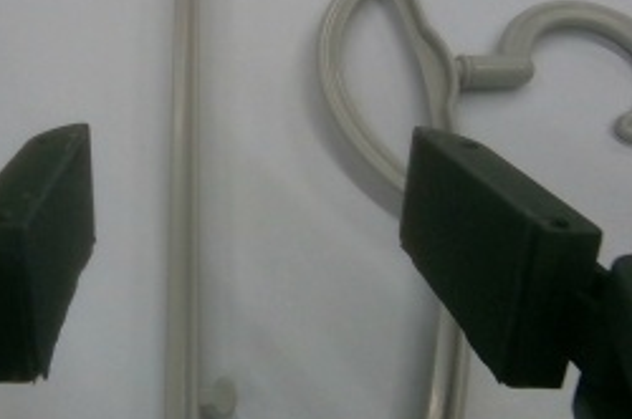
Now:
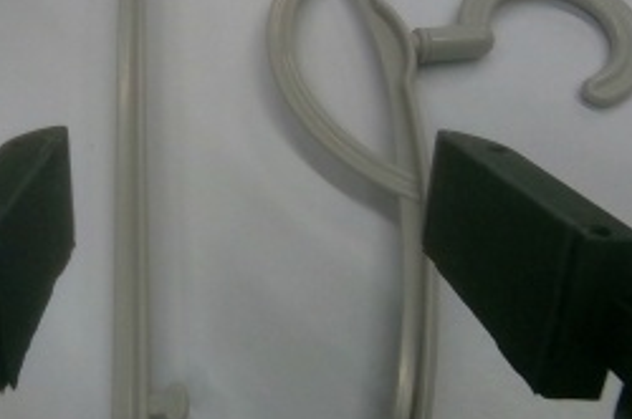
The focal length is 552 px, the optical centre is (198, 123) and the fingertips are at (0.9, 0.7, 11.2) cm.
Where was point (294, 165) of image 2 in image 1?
[338, 180]
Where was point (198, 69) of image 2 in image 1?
[248, 80]
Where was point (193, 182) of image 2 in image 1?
[242, 191]
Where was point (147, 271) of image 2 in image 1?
[198, 274]
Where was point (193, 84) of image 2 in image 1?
[243, 94]
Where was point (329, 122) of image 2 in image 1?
[373, 140]
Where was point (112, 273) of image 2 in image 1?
[164, 275]
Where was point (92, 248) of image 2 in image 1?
[144, 250]
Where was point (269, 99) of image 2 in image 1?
[315, 115]
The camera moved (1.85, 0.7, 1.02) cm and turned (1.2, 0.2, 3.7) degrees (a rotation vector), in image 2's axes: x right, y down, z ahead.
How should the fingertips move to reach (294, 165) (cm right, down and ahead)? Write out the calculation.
Match in image 1: (338, 180)
Lens distortion: small
Corrected for the turn = (338, 180) rotated by (-1.2, -0.2, -3.7) degrees = (340, 183)
Shift in x = 340 − 294 = 46 px
Pixels from centre = 340 − 198 = 142 px
Depth = (focal length × move right − pixels from centre × move ahead) ÷ shift = (552 × 1.85 − 142 × 1.02) ÷ 46 = (1021.2 − 144.84) ÷ 46 = 876.36 ÷ 46 = 19.1 cm
Right of the camera = (x − centre x) × depth ÷ focal length = (294 − 198) × 19.1 ÷ 552 = 3.3 cm
Down from the camera = (y − centre y) × depth ÷ focal length = (165 − 123) × 19.1 ÷ 552 = 1.5 cm
From the fingertips = (right, down, depth) − fingertips = (3.3, 1.5, 19.1) − (0.9, 0.7, 11.2) = (2.4, 0.8, 7.9) cm
Between the fingers? no
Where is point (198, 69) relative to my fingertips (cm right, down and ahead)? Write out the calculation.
Match in image 1: (248, 80)
Lens distortion: small
Corrected for the turn = (248, 80) rotated by (-1.2, -0.2, -3.7) degrees = (243, 89)
Shift in x = 243 − 198 = 45 px
Pixels from centre = 243 − 198 = 45 px
Depth = (focal length × move right − pixels from centre × move ahead) ÷ shift = (552 × 1.85 − 45 × 1.02) ÷ 45 = (1021.2 − 45.9) ÷ 45 = 975.3 ÷ 45 = 21.7 cm
Right of the camera = (x − centre x) × depth ÷ focal length = (198 − 198) × 21.7 ÷ 552 = 0.0 cm
Down from the camera = (y − centre y) × depth ÷ focal length = (69 − 123) × 21.7 ÷ 552 = -2.1 cm
From the fingertips = (right, down, depth) − fingertips = (0.0, -2.1, 21.7) − (0.9, 0.7, 11.2) = (-0.9, -2.8, 10.5) cm
Between the fingers? no
